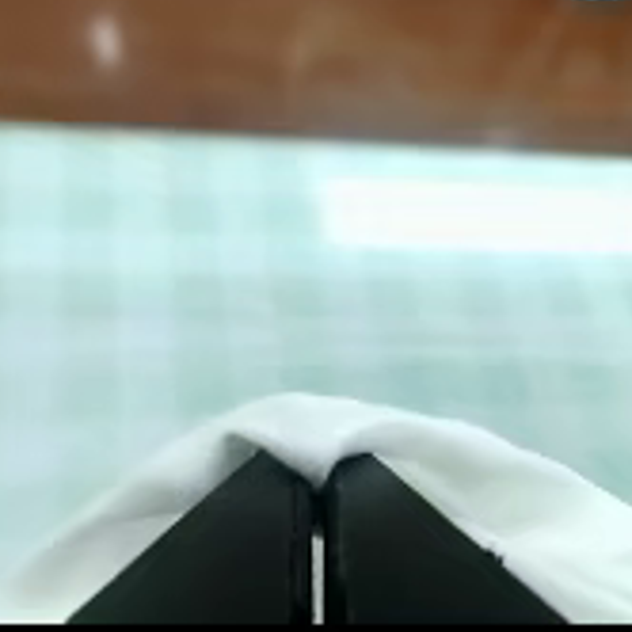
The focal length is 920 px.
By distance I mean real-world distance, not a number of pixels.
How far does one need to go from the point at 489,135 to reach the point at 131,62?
1.048ft

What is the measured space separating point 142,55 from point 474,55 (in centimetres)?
31.6

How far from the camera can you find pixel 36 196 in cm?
67.4

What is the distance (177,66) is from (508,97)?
309 mm

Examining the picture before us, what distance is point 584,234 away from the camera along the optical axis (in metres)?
0.796

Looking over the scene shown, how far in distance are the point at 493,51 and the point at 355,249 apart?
29.3cm

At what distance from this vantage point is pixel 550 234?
78.5cm

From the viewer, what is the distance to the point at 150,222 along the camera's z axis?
68.8 cm

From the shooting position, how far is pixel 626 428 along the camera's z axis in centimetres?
70.2

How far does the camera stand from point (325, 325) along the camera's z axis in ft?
2.240

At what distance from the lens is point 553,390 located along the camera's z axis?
0.704 m

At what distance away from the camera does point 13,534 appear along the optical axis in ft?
1.794

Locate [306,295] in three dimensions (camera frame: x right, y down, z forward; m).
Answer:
(-0.007, -0.016, 0.692)

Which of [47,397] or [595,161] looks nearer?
[47,397]

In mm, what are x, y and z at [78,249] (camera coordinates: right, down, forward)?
(-171, -48, 661)

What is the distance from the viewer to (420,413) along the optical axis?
26.19 inches

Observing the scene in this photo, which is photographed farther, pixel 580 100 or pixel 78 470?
pixel 580 100

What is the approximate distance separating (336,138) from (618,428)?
329mm

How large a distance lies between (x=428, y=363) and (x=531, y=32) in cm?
41.2

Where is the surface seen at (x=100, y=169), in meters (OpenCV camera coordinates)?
(-0.164, -0.112, 0.701)
